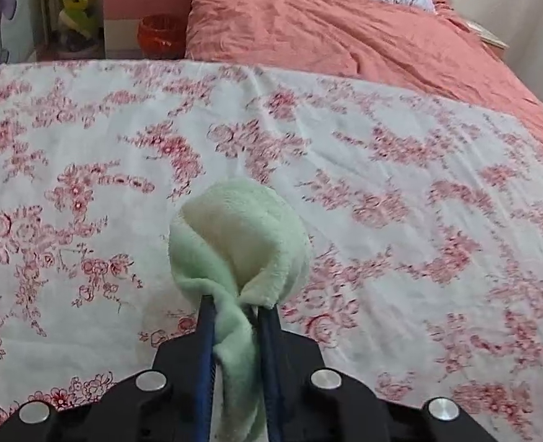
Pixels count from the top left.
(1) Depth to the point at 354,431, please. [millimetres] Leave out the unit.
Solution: 62
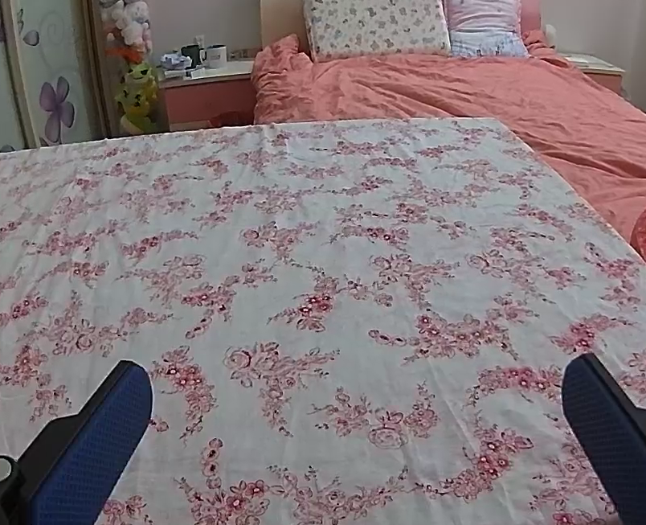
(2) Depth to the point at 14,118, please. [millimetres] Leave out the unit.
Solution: 1500
